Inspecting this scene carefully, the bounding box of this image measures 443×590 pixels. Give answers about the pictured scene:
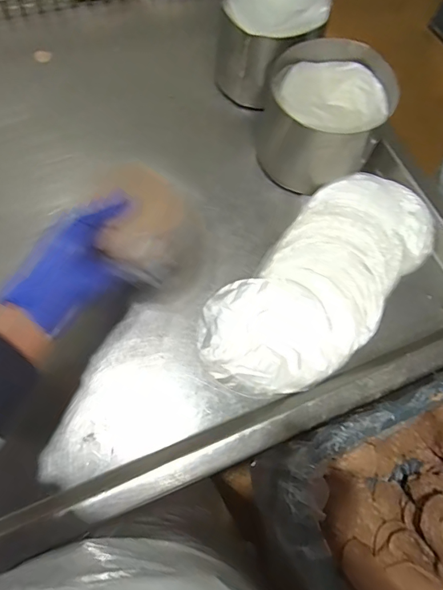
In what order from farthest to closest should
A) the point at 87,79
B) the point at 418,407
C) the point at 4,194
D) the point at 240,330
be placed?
the point at 87,79 → the point at 4,194 → the point at 240,330 → the point at 418,407

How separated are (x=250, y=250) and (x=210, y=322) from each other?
10.2 centimetres

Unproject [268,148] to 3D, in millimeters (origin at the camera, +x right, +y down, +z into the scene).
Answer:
(60, -186, 523)

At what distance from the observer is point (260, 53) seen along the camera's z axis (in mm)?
510

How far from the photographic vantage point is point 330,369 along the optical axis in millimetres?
437

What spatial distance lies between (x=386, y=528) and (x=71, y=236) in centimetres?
53.1

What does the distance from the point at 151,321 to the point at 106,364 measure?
6.6cm

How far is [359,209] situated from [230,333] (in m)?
0.21

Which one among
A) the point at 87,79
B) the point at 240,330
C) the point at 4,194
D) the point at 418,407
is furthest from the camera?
the point at 87,79

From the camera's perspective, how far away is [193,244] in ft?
1.59

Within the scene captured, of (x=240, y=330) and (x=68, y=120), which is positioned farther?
(x=68, y=120)

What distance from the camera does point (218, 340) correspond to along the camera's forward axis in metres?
0.45

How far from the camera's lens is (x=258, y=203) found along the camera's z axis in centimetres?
51.9

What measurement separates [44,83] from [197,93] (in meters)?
0.22

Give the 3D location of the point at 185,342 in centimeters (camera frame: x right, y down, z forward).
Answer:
(-3.9, 5.2, 45.4)

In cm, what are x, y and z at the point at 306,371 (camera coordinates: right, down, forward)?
(8.9, 8.0, 43.6)

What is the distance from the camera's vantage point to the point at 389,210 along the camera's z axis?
1.586 ft

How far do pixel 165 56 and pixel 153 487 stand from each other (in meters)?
0.59

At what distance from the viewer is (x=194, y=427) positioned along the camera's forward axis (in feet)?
1.38

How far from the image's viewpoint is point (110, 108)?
1.858 ft

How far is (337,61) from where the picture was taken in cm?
49.7

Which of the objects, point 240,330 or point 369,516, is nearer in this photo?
point 240,330

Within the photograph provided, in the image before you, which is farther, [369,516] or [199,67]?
[199,67]
